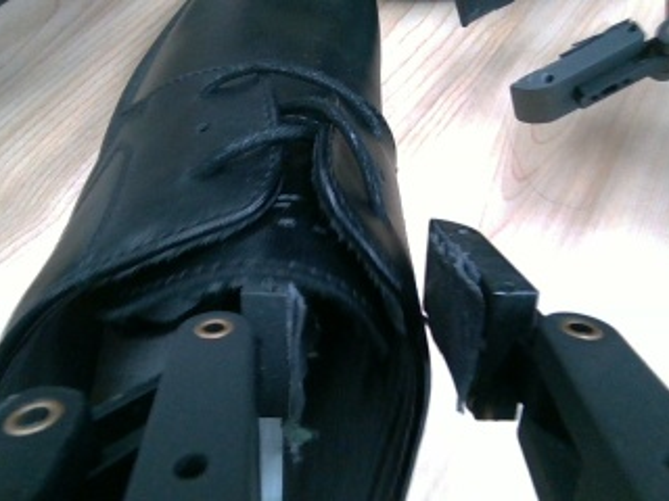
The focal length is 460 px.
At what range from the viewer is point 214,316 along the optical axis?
0.07 m

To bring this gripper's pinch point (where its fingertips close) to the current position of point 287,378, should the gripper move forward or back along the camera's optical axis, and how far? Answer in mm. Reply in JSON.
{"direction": "back", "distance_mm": 37}

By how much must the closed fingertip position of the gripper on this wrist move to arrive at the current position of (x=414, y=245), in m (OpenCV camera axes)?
(0.029, -0.004, 0.096)

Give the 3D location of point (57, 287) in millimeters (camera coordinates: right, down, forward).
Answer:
(-47, 6, 75)

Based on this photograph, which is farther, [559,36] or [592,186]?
[559,36]

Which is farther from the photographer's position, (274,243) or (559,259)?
(559,259)

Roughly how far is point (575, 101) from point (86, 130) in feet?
0.60

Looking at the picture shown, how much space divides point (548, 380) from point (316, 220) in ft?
0.15

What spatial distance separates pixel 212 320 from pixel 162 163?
0.04 meters

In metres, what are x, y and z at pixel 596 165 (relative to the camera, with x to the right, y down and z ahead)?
(0.147, -0.048, 0.258)

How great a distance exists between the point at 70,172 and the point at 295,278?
141mm

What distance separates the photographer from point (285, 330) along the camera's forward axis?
0.07 m

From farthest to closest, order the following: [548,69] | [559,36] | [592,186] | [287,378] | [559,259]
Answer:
[559,36]
[592,186]
[559,259]
[548,69]
[287,378]

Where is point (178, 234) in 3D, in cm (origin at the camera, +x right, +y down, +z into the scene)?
(-2.7, -0.3, 7.6)

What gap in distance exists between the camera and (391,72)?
0.24 metres

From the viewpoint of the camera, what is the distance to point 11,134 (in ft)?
0.56

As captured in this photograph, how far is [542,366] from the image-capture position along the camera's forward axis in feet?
0.23

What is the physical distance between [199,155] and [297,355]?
0.04 metres

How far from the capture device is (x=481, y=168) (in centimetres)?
23.3

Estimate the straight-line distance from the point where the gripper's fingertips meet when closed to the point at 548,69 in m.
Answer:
0.10

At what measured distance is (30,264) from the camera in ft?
0.52

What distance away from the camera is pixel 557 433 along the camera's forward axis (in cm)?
6.8

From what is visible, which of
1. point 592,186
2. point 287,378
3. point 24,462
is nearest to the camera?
point 24,462

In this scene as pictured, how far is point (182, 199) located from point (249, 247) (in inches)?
0.62

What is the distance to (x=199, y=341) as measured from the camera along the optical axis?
0.07 m

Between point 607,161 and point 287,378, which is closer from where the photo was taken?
point 287,378

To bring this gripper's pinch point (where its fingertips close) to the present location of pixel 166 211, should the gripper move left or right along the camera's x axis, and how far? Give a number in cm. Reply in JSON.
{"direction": "left", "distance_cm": 3.7}
